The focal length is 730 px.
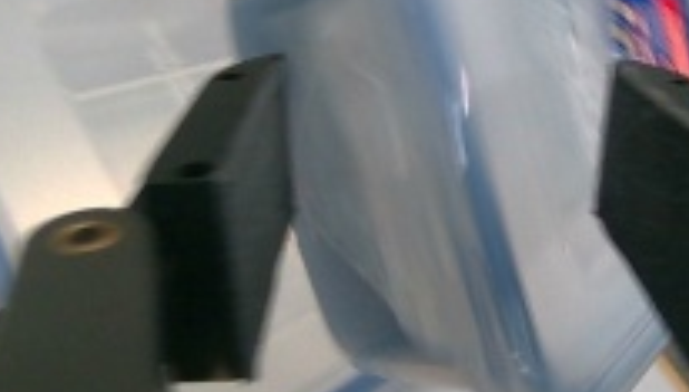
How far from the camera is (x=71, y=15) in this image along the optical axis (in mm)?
156

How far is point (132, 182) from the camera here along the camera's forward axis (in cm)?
14.6

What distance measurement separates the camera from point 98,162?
0.144 meters

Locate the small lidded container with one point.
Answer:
(493, 98)

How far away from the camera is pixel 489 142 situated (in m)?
0.113

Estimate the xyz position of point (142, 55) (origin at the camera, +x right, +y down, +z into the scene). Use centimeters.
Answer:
(-4.4, -3.1, 16.0)

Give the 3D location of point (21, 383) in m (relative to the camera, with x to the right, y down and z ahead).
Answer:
(-0.025, 0.015, 0.060)

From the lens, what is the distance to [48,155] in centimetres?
14.0

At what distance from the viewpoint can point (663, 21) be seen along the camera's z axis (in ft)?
0.490

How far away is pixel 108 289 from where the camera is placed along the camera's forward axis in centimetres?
6.9

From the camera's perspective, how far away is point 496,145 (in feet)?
0.376
